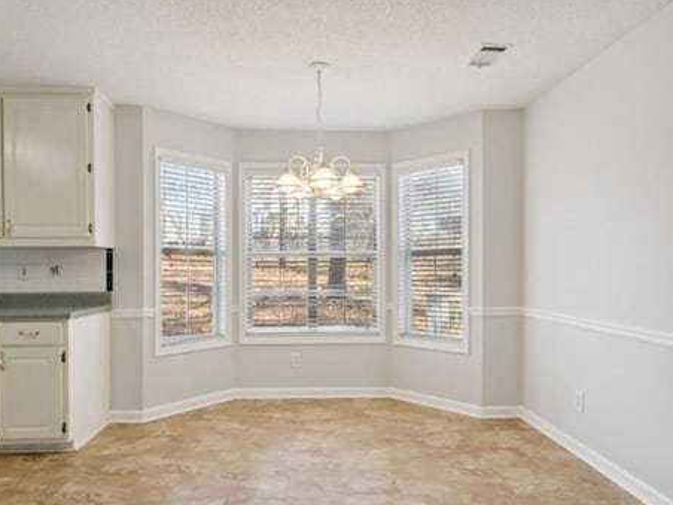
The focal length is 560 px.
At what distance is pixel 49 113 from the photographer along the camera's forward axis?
4.00 m

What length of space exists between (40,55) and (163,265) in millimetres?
1816

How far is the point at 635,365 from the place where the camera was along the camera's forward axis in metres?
3.04

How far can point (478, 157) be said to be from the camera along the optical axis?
4692 millimetres

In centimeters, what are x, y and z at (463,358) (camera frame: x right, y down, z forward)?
(108, 90, 474)

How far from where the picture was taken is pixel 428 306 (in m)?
5.07

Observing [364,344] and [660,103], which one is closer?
[660,103]

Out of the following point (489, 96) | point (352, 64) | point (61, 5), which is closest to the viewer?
point (61, 5)

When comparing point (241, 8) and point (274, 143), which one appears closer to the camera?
point (241, 8)

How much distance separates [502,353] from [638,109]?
7.39 feet

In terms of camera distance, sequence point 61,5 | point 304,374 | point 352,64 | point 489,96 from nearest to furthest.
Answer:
point 61,5
point 352,64
point 489,96
point 304,374

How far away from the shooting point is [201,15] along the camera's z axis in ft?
9.53

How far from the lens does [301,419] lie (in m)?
4.47

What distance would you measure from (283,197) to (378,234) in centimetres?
97

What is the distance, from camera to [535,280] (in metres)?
4.40

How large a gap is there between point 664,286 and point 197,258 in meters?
3.55

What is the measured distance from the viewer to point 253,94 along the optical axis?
4.20m

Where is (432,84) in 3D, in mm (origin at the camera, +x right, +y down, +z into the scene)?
(676, -1185, 4020)

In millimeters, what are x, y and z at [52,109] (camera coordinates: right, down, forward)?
(-2029, -1019, 4005)

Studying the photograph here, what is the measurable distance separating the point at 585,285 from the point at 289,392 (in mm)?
2807

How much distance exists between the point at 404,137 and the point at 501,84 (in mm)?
1317

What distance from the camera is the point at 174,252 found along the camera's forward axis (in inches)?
186
